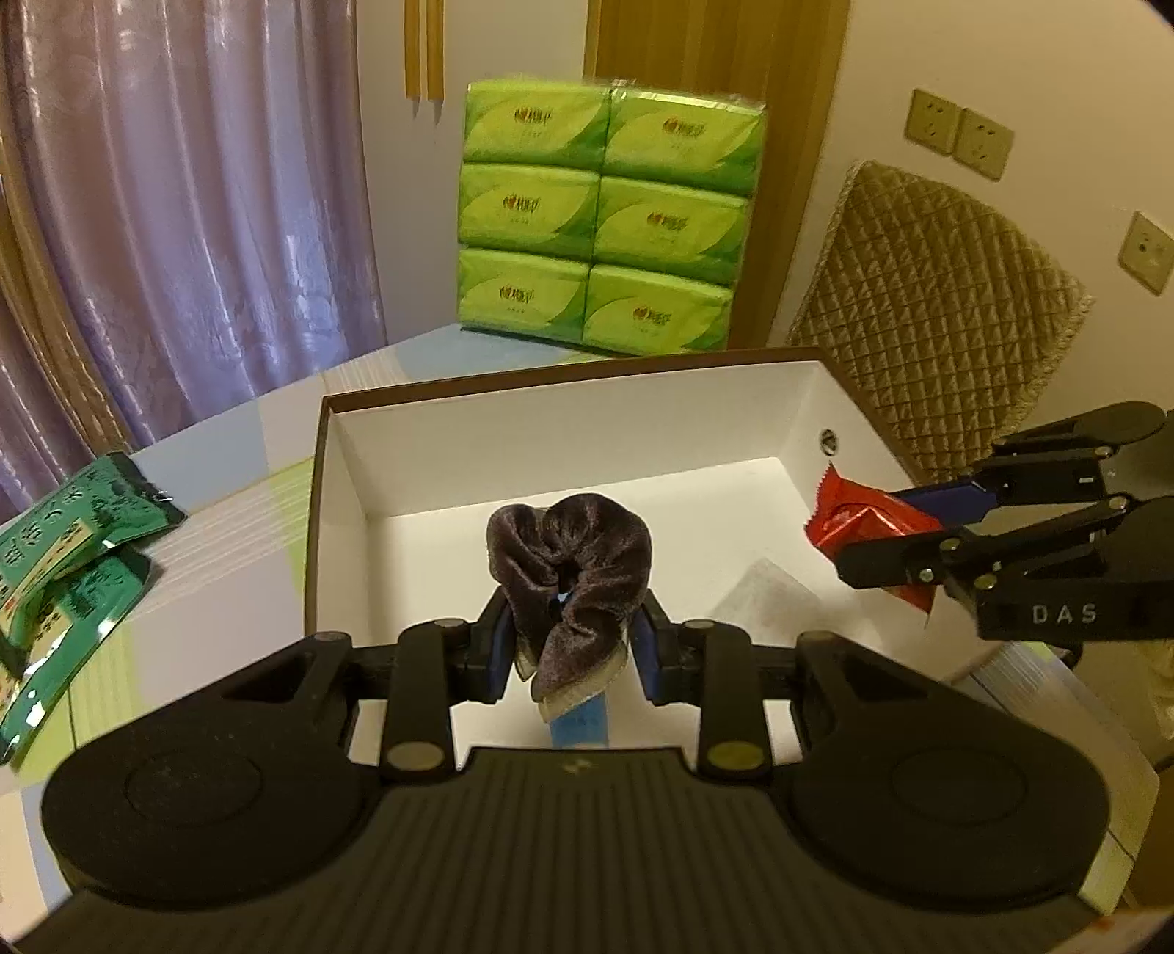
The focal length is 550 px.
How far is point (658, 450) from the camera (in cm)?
39.2
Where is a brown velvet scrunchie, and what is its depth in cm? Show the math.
Position in the image: (588, 548)
Endpoints: (556, 504), (606, 683)
Apparent size = sqrt((606 - 556)^2 + (683 - 504)^2) = 186 px
Physical size: about 4.9 cm
Depth = focal length * physical size / apparent size = 550 * 4.9 / 186 = 14.5 cm
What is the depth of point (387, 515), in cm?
37.0
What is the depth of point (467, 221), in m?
0.460
